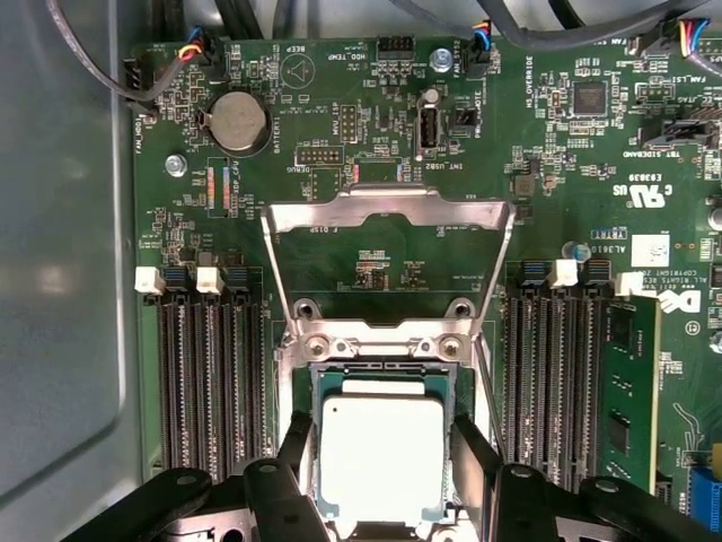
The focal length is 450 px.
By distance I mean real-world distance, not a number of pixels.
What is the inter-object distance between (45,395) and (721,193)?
8.94 inches

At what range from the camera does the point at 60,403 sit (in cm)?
12.8

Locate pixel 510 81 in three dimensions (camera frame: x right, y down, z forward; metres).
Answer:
(0.054, -0.070, 0.157)

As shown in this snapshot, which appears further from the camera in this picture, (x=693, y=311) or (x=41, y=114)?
(x=693, y=311)

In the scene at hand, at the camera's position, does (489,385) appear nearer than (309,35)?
Yes

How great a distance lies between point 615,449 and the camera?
0.485ft

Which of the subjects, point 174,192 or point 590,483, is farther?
point 174,192

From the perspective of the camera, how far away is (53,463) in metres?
0.125

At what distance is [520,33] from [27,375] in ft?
0.563

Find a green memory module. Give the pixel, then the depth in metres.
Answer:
[624, 388], 0.143 metres

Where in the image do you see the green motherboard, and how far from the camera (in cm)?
[542,147], 15.8 cm

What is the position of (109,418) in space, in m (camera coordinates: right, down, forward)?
(-0.085, 0.048, 0.152)

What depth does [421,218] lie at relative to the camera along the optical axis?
0.156 metres

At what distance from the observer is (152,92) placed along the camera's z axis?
0.145 metres

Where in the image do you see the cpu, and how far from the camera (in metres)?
(382, 457), 0.156 metres

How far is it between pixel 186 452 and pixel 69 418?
0.046m

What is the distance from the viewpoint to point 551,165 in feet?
0.518

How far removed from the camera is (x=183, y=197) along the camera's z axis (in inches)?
6.40

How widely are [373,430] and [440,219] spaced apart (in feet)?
0.253

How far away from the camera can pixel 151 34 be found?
0.172 meters

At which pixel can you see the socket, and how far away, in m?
(382, 342), 0.156 m
